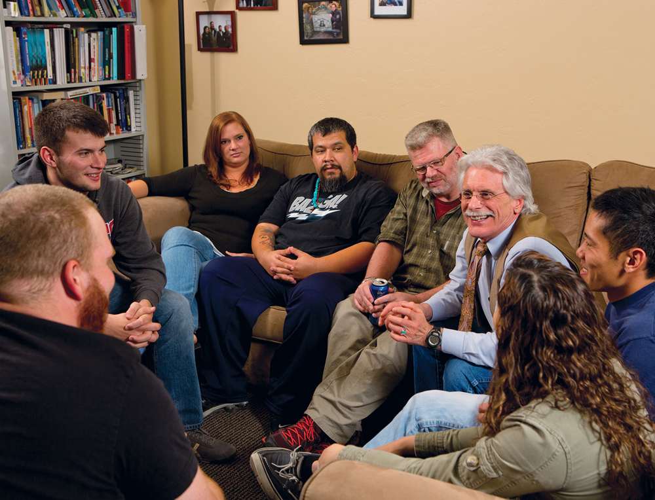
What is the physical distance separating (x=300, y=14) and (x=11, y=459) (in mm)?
3184

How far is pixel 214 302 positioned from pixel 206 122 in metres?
1.94

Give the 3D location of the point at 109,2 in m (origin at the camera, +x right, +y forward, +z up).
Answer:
(-1.25, 3.68, 1.42)

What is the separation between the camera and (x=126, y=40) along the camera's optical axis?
3.75m

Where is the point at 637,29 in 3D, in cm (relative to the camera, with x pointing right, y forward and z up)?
(135, 279, 96)

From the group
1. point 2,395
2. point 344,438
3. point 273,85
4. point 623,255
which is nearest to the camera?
point 2,395

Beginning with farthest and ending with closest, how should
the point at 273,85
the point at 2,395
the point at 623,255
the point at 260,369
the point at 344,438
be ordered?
the point at 273,85 → the point at 260,369 → the point at 344,438 → the point at 623,255 → the point at 2,395

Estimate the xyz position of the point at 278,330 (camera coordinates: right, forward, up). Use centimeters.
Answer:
(-20, 254, -32)

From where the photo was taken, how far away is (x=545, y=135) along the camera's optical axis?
3.10 m

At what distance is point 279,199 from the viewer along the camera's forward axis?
3025 mm

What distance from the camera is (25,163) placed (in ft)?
7.35

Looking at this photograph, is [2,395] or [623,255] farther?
[623,255]

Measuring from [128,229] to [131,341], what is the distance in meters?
0.47

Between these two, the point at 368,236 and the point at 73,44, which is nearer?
the point at 368,236

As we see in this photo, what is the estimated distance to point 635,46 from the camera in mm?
2809

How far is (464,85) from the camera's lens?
10.7ft

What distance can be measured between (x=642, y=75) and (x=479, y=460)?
2293 mm

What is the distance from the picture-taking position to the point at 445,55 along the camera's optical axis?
10.7 ft

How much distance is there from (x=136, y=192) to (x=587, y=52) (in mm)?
2174

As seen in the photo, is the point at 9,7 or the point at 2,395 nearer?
the point at 2,395

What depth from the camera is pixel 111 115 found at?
3844 mm

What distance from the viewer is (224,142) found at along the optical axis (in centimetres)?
307

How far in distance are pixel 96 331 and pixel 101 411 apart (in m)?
0.23
